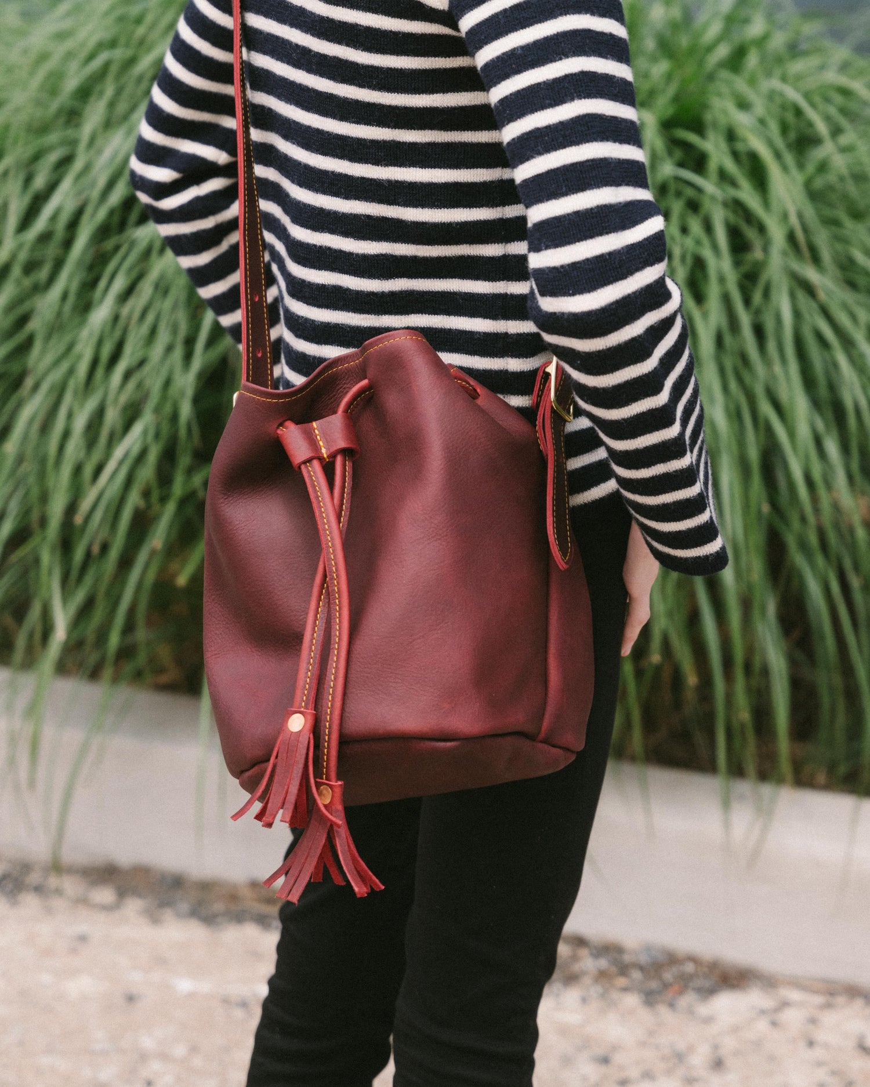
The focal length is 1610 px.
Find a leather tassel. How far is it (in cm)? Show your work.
Location: (324, 850)
Edges: (297, 901), (337, 782)
Size in pixels = sqrt((337 - 297)**2 + (901 - 782)**2) = 126 px
True size ~ 8.6 cm
Depth = focal length * true size / size in pixels = 1610 * 8.6 / 126 = 109.9 cm
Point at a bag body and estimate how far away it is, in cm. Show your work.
Location: (410, 582)
Edges: (319, 370), (475, 784)
Size in pixels = sqrt((475 - 319)**2 + (784 - 370)**2) = 442 px
True size ~ 30.8 cm
Depth = focal length * true size / size in pixels = 1610 * 30.8 / 442 = 112.2 cm
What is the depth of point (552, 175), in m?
1.019
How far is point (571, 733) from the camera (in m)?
1.141
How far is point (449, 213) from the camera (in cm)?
112.2
